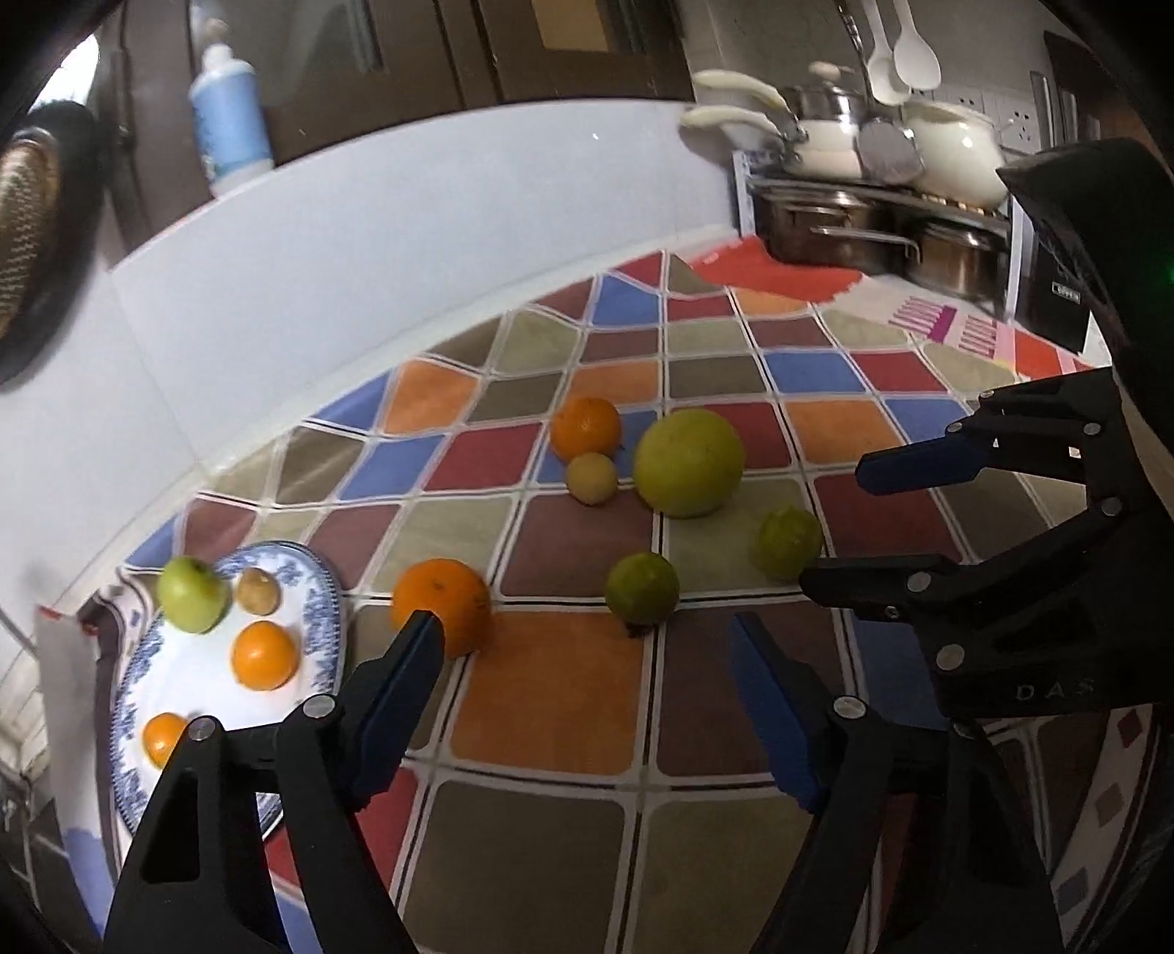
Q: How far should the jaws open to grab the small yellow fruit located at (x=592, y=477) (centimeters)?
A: ~2.6 cm
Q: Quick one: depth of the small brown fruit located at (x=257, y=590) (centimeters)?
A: ~20.3 cm
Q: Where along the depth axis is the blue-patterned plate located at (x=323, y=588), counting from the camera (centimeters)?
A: ~20.5 cm
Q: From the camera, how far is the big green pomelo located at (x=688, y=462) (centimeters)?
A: ~18.5 cm
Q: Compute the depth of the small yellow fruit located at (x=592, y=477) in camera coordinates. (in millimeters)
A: ~220 mm
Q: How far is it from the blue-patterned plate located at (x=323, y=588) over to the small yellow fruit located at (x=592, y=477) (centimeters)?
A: ~15.2 cm
